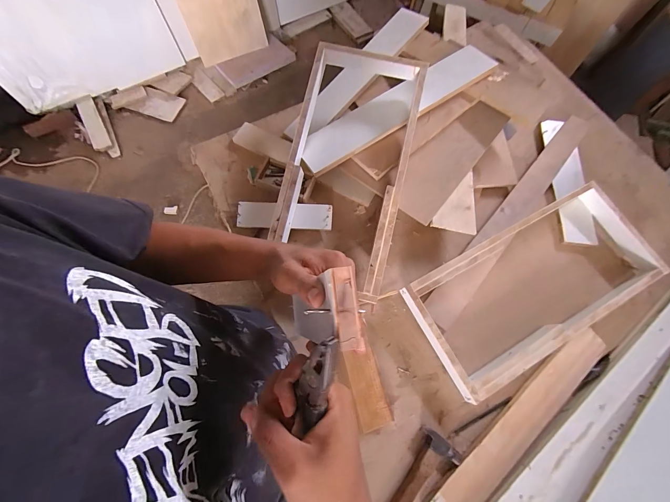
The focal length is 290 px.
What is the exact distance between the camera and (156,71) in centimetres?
163.2

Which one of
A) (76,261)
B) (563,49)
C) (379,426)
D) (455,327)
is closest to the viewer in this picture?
(76,261)

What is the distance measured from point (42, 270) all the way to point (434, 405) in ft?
2.269

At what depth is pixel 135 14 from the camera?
143.4cm

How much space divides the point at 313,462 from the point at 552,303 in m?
0.746

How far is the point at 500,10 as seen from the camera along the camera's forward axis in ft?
4.273

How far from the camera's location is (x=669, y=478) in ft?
1.977

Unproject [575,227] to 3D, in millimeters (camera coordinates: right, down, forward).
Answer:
(631, -63, 773)

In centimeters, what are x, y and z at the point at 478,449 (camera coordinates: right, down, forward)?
(29.5, 40.8, 60.5)

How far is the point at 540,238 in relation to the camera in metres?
0.755

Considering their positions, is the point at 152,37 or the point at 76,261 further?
the point at 152,37

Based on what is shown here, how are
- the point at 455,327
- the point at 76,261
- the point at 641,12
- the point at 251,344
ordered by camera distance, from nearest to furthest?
the point at 76,261
the point at 251,344
the point at 455,327
the point at 641,12

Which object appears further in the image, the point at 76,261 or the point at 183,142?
the point at 183,142

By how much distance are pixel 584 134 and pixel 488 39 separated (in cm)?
44.2

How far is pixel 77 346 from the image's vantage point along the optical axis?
0.669ft

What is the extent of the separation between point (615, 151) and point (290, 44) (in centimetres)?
173.7

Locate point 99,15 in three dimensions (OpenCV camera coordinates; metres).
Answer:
(-1.106, -1.108, 1.382)

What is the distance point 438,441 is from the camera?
600mm

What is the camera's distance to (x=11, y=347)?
0.169 m

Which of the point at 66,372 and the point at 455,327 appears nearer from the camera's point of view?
the point at 66,372

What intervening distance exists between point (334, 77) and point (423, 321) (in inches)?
27.92

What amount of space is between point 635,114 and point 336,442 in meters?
2.609

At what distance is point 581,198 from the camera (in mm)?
765
